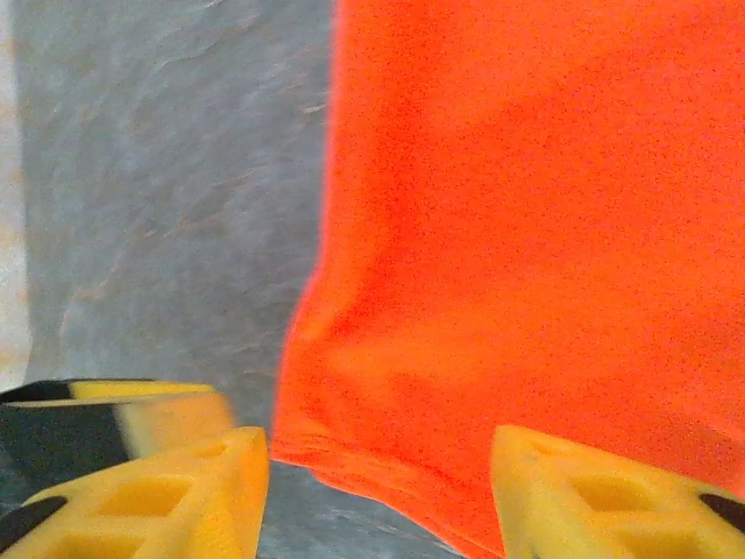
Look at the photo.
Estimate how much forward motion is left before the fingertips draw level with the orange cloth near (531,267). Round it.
6 cm
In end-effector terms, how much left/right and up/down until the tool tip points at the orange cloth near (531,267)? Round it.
right 5 cm, then up 1 cm
